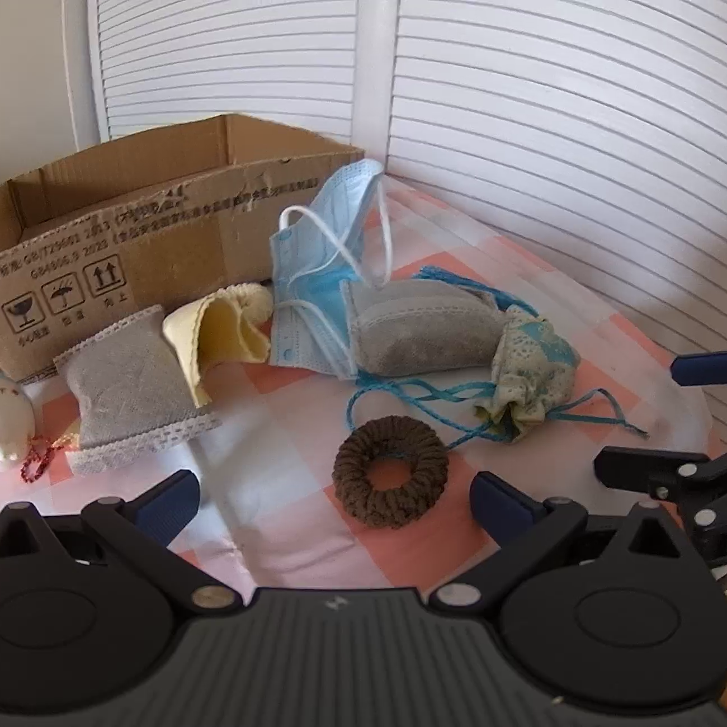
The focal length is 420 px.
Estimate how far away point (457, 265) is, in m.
0.275
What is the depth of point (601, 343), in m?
0.223
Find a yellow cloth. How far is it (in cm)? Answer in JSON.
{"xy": [215, 329], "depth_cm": 16.6}
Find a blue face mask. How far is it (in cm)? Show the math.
Location: (317, 251)
Endpoints: (331, 176), (331, 374)
Apparent span = 374 - 176 = 198 px
Real span ≈ 9.4 cm
Distance from the camera = focal length * real span / apparent span = 420 * 9.4 / 198 = 19.9 cm
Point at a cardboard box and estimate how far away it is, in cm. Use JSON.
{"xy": [165, 215], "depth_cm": 18.6}
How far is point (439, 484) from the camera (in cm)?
14.9
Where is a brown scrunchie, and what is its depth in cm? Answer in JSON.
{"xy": [410, 438], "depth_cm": 16.2}
